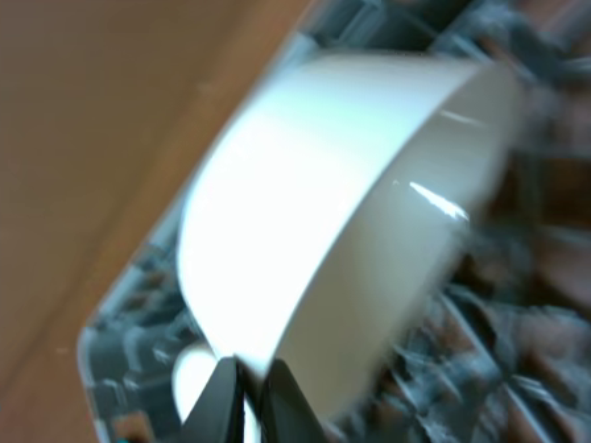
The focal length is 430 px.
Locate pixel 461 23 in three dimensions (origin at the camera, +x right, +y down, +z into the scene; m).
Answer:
(0.084, -0.101, 0.227)

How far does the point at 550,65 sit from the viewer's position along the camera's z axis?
192 mm

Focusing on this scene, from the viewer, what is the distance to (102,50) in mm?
333

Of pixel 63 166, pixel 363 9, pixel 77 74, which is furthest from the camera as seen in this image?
pixel 63 166

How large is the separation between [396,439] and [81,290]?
49.8cm

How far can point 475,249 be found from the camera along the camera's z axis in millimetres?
240

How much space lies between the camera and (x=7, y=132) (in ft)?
1.147

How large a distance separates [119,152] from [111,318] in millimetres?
188

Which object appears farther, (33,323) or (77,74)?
(33,323)

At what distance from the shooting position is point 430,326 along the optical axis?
249mm

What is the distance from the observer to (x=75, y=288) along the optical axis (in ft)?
1.971

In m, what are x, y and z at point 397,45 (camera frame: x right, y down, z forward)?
(0.050, -0.087, 0.218)

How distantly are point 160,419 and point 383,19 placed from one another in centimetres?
34.8

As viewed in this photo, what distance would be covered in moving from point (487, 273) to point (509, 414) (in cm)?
7.0

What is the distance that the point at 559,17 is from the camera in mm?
217

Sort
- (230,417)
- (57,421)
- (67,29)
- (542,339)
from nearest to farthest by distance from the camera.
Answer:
(230,417), (542,339), (67,29), (57,421)

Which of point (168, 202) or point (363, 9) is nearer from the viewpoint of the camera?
point (363, 9)

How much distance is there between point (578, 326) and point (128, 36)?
0.355 m

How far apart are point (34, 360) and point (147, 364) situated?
499mm

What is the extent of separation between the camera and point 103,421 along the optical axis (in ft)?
1.084

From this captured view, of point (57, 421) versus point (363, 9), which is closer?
point (363, 9)

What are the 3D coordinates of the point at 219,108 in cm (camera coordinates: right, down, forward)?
(-7.0, -10.3, 38.8)

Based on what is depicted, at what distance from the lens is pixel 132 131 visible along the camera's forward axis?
42.0cm
